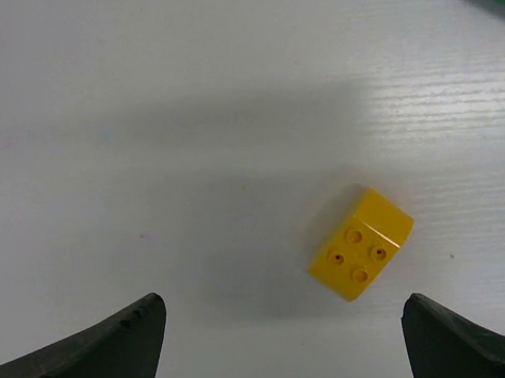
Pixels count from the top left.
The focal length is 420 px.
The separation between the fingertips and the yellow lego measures 9.2 centimetres.
